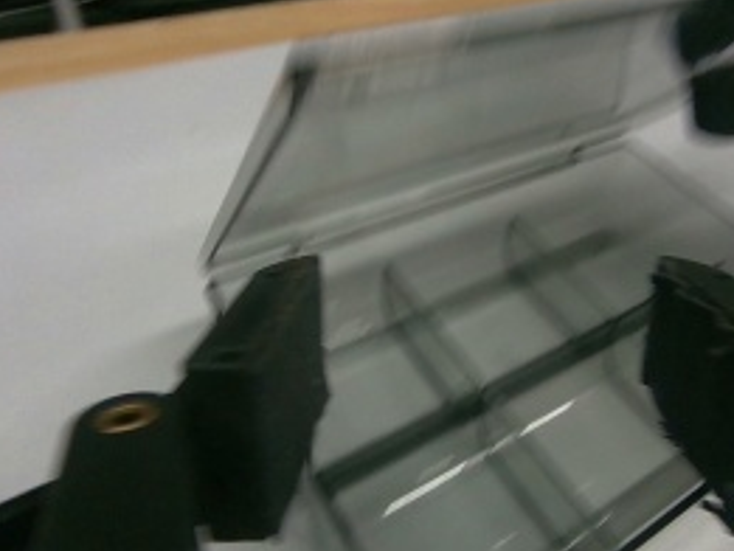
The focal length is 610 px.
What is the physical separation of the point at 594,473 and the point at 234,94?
0.265 meters

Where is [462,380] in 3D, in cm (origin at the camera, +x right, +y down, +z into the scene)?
(3.4, 3.7, 21.4)

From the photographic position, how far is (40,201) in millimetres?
273

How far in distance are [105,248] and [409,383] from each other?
13.4 centimetres

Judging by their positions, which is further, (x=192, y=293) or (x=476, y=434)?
(x=192, y=293)

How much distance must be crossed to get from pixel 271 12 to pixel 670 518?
1.371 feet

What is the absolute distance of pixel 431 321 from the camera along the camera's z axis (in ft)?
0.762

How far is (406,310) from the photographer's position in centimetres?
23.4

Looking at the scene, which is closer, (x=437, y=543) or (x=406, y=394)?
(x=437, y=543)

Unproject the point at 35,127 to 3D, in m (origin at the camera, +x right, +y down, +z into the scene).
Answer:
(-0.157, -0.071, 0.309)

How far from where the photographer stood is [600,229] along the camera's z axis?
0.276 meters

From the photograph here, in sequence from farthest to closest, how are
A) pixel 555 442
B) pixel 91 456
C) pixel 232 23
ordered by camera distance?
pixel 232 23
pixel 555 442
pixel 91 456

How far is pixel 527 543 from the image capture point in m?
0.175

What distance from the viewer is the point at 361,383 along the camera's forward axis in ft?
0.697

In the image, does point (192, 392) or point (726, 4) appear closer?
point (192, 392)

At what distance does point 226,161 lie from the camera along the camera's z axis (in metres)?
0.298

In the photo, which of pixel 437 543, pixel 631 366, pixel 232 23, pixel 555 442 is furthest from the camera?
pixel 232 23

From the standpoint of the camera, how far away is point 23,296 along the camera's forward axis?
236 millimetres

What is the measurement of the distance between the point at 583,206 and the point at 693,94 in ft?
0.378

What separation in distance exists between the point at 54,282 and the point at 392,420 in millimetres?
138

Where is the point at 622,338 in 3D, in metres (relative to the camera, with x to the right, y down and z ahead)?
(0.100, 0.025, 0.230)

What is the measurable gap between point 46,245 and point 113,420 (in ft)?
0.702

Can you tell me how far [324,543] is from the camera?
17.6 cm
